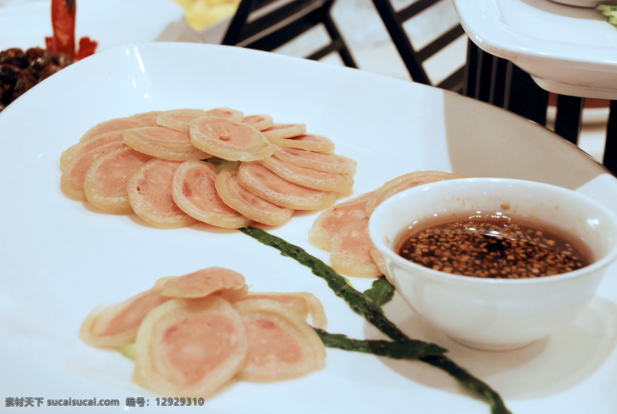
How far is the sliced luncheon meat at <190, 347> from where the picture was taken (cm)? Just the number.
30.5
What depth would a depth sensor at the camera report for the pink meat slice at <282, 189> (cm)? Just the number.
41.2
does the surface at <422, 280> sit closer to the lens than the fanned arrangement of meat slices at <205, 169> does
Yes.
please estimate depth for the surface at <73, 99>
[cm] Just the number.
49.7
Not the pixel distance, the real one: how far is the surface at <242, 215> from the sliced luncheon meat at <190, 347> (cm)? Just the number.
11.3
